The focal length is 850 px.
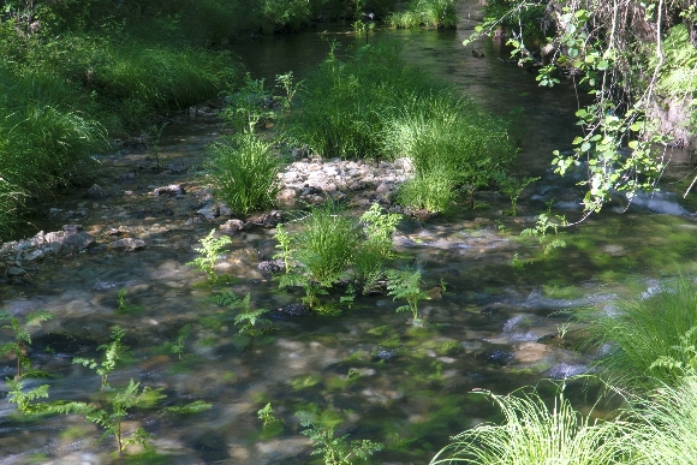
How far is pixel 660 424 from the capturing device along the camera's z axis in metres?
4.73

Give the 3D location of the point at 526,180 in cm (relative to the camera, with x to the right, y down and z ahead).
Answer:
(212, -62, 1014)

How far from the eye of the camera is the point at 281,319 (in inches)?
271

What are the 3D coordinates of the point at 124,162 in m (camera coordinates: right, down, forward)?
(-3.14, -0.98, 11.84)

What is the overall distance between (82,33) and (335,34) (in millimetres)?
12727

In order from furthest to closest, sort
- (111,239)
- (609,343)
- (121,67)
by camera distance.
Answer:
(121,67)
(111,239)
(609,343)

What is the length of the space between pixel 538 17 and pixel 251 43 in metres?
10.2

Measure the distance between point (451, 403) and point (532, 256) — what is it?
9.77 ft

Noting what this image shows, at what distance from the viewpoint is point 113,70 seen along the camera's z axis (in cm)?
1427

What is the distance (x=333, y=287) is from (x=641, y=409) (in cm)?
315

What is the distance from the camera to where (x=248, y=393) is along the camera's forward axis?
5706 mm

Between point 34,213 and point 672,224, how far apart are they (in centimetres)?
694

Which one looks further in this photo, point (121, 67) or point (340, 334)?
point (121, 67)

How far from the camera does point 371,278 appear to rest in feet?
24.4

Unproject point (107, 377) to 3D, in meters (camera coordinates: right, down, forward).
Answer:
(-1.67, 1.00, 5.88)

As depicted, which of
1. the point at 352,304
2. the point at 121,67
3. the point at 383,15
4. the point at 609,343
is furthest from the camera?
the point at 383,15

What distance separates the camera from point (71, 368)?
6060mm

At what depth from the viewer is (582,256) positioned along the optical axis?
8.04 meters

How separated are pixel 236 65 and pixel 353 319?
1279cm

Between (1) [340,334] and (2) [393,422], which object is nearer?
(2) [393,422]

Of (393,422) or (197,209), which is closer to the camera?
(393,422)

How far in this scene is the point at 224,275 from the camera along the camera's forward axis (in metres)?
7.80

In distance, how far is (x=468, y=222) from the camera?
927cm
